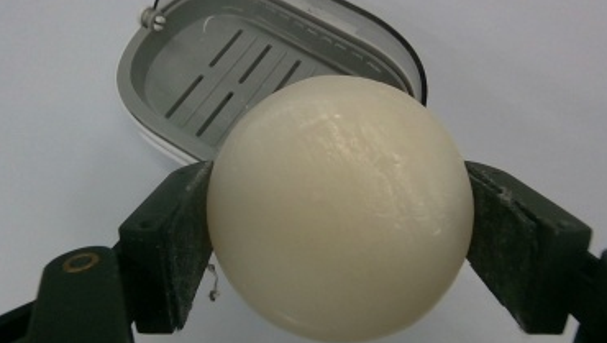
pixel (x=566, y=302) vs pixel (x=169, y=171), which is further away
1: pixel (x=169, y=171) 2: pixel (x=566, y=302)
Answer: 1
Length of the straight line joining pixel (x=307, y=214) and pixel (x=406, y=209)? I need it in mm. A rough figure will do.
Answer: 20 mm.
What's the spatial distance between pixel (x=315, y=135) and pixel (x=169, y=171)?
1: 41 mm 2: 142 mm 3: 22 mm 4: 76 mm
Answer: 2
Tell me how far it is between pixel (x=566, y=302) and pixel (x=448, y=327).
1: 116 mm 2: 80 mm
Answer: 1
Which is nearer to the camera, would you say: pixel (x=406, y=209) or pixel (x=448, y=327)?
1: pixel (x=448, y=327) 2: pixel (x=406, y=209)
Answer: 2
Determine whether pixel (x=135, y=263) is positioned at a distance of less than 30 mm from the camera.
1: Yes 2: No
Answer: 2
